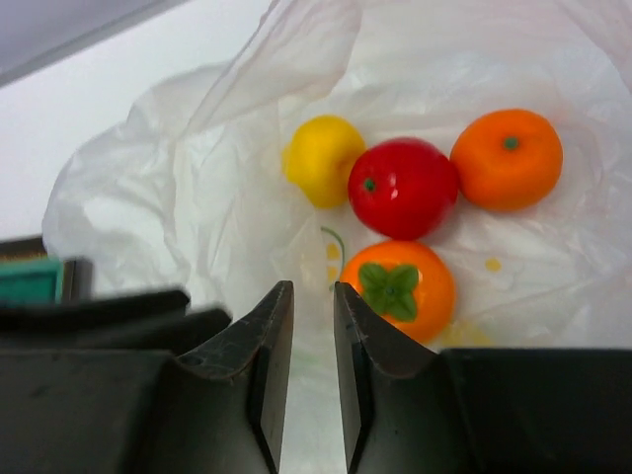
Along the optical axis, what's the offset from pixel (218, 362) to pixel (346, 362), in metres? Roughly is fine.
0.02
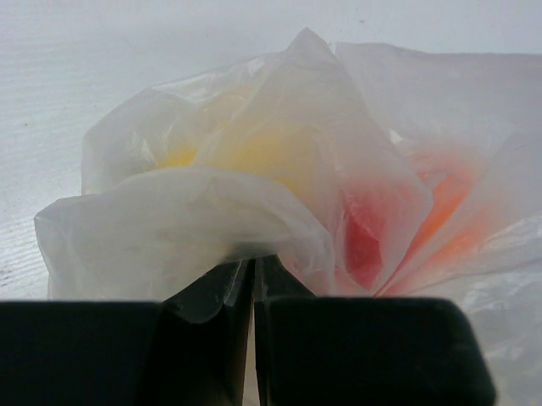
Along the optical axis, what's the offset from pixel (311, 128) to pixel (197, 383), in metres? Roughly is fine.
-0.16
